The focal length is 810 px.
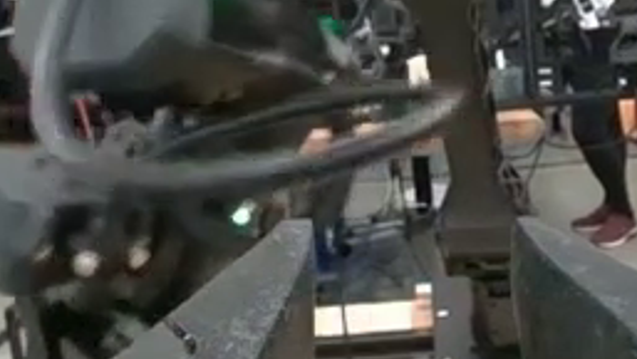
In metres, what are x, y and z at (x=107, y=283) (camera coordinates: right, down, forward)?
(-0.071, 0.035, 0.275)

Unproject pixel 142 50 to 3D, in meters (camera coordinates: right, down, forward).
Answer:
(-0.052, -0.039, 0.238)

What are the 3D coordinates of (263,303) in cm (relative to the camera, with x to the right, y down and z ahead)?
(-0.5, 1.2, 7.9)

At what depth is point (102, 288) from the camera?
0.275 meters

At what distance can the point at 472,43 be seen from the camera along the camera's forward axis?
1.885ft

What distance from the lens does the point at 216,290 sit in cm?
8.2

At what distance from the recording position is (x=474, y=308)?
0.755 meters

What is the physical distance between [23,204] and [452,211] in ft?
1.501

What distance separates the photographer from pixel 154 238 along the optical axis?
28.0cm

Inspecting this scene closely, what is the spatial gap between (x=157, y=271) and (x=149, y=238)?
14mm

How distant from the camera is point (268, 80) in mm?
279

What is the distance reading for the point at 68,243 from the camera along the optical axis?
0.257 m

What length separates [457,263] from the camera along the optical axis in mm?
701

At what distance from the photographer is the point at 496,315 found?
2.391 feet
